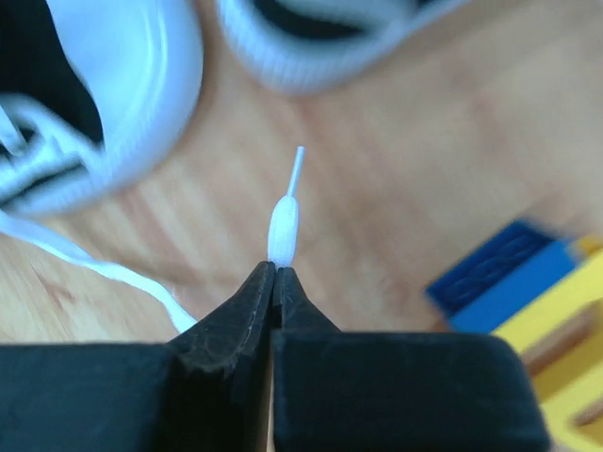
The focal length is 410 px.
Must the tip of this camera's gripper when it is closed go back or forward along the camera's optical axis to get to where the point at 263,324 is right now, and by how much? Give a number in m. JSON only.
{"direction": "back", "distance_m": 0.056}

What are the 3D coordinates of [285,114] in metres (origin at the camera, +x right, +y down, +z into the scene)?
(-0.008, -0.055, 0.198)

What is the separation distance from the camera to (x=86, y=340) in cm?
22.0

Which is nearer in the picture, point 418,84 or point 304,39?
point 304,39

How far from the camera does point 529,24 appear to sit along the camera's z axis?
19.3 cm

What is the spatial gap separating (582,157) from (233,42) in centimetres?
18.3

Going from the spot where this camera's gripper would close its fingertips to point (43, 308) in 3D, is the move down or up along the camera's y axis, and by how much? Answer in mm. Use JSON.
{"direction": "down", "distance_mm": 28}

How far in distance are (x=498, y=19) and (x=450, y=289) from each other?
0.132 meters

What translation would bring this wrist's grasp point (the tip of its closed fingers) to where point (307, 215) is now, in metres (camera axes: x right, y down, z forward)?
(0.013, -0.023, 0.059)

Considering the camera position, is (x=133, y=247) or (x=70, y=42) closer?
(x=70, y=42)

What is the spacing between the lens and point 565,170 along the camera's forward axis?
207 mm

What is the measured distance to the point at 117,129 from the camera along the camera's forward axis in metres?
0.163

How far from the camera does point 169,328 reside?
0.219m

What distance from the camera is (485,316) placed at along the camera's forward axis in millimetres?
188

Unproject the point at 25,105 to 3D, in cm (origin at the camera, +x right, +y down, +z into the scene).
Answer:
(-10.7, -4.7, 15.3)

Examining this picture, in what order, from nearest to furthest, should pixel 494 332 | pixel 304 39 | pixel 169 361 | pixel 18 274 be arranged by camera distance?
pixel 169 361
pixel 304 39
pixel 494 332
pixel 18 274

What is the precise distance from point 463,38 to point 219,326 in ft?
0.591

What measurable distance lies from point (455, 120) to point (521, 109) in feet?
0.108

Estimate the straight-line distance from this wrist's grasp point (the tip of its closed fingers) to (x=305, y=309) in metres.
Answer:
0.051

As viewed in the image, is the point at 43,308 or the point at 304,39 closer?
the point at 304,39

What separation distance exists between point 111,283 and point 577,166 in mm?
249

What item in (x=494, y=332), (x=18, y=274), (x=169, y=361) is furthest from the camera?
(x=18, y=274)

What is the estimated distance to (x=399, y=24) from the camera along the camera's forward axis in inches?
5.59

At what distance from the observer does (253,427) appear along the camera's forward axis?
7.6 centimetres

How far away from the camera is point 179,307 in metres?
0.216

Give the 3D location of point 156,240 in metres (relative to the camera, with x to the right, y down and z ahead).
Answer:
(-0.076, 0.008, 0.209)

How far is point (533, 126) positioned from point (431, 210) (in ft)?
0.212
